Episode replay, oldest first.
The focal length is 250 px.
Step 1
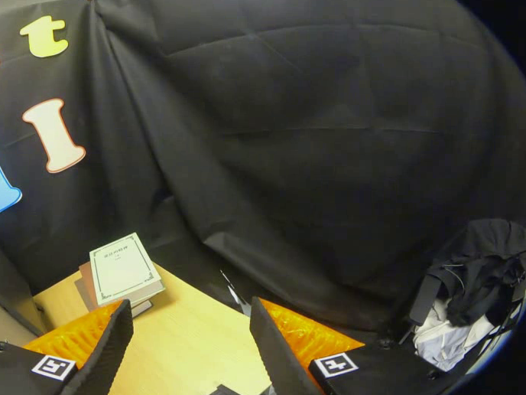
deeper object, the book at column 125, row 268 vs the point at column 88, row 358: The book at column 125, row 268.
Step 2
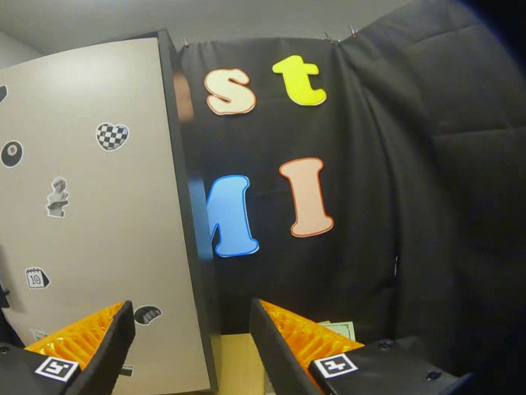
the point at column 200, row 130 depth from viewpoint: 79 cm.
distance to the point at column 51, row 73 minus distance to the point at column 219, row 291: -53 cm.
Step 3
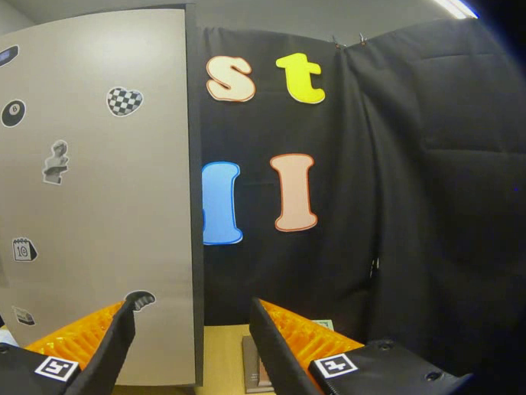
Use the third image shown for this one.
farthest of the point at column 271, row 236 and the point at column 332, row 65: The point at column 332, row 65.
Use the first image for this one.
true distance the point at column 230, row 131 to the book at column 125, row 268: 57 cm.
